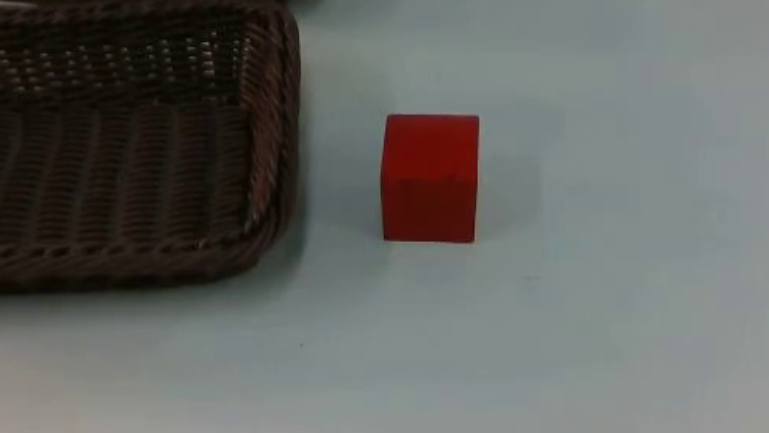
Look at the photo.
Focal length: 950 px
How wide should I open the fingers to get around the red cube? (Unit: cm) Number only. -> 4.7
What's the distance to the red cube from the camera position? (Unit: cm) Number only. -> 47.4
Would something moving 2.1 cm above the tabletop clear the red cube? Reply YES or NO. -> NO
